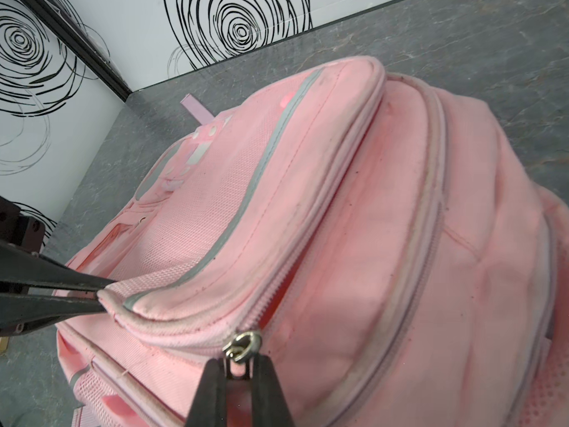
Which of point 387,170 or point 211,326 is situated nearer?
point 211,326

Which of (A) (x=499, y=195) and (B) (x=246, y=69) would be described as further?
(B) (x=246, y=69)

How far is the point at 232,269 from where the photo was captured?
11.4 cm

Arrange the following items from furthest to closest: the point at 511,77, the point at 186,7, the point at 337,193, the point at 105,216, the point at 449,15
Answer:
the point at 186,7 → the point at 105,216 → the point at 449,15 → the point at 511,77 → the point at 337,193

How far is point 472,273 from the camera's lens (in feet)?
0.417

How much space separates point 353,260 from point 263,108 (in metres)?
0.150

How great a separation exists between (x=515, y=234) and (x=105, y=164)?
71.6 cm

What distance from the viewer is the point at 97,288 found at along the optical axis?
0.137m

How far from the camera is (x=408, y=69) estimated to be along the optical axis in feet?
1.224

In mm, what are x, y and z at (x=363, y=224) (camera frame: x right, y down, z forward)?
(32, 4, 125)

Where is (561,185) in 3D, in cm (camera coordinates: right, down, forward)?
(21.0, -2.1, 25.8)

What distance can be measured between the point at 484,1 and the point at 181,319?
1.550 ft

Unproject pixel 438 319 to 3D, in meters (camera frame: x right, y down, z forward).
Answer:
(0.055, 0.037, 0.115)

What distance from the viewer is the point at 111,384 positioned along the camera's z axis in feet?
0.458

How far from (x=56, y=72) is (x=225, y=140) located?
2.358ft

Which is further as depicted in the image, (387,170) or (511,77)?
(511,77)

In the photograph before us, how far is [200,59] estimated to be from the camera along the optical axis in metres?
0.647

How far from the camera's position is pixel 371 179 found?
13.7cm

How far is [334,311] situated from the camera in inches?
4.38

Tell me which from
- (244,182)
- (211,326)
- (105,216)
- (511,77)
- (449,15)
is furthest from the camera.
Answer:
(105,216)

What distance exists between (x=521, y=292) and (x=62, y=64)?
92.3 centimetres

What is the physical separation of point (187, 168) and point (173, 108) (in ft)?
1.238

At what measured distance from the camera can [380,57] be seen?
40.2 cm
